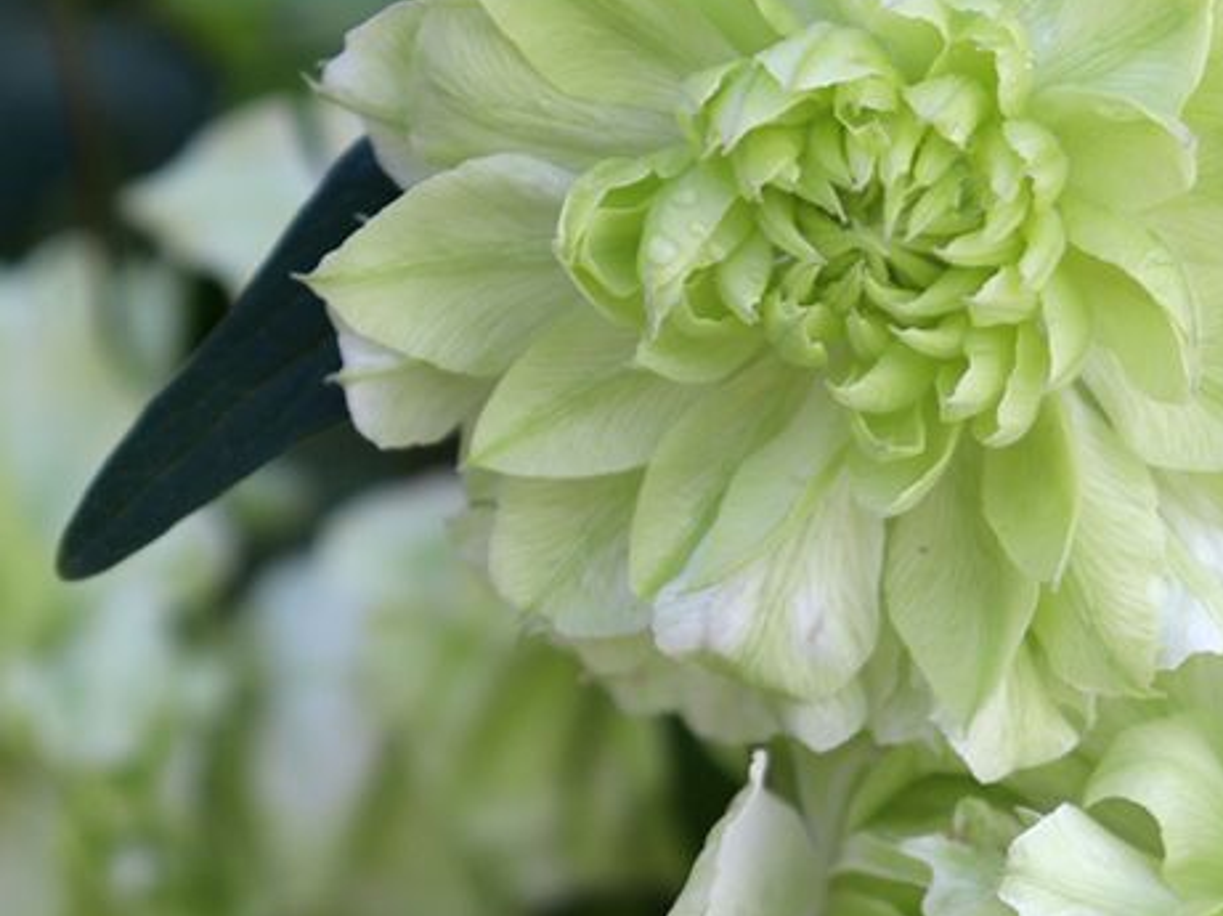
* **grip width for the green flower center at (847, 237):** 0.042m
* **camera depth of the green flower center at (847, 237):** 0.412m
